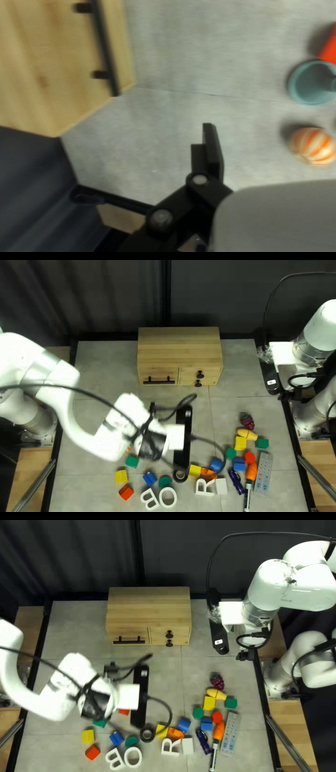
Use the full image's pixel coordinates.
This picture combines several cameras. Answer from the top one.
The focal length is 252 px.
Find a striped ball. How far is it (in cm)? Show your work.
Position in the image: (314, 146)
Edge pixels: (303, 161), (325, 132)
Size in pixels = √((325 - 303)² + (161 - 132)²) = 36 px
Real size ≈ 4.4 cm
Distance = focal length · real size / size in pixels = 252 · 4.4 / 36 = 30.8 cm
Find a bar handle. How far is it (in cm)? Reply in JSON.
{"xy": [104, 47], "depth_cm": 28.6}
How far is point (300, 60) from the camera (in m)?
0.292
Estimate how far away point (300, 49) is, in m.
0.287
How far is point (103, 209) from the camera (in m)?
0.679
